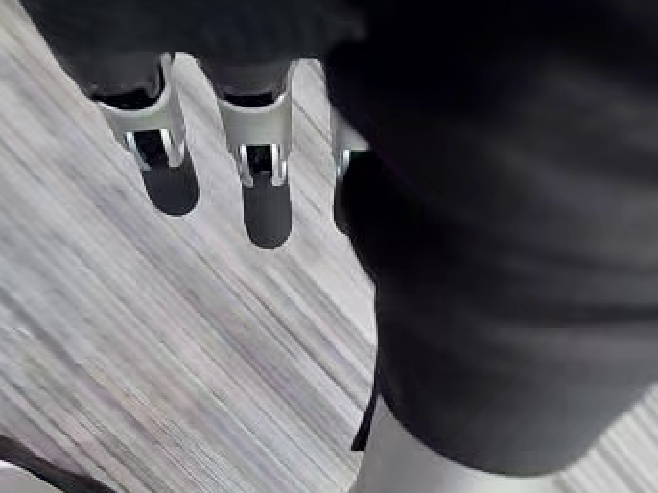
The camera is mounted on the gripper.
is pixel (x=47, y=165) more distant from the lens than pixel (x=94, y=14)
Options: Yes | No
Yes
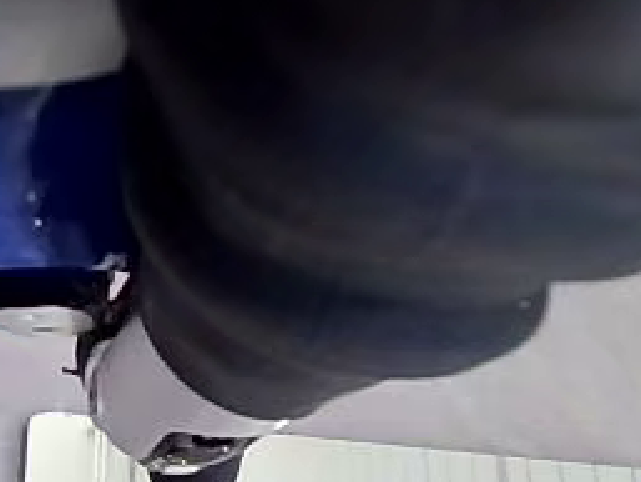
is pixel (x=253, y=148) more distant from the lens than pixel (x=502, y=320)
Options: Yes | No
No
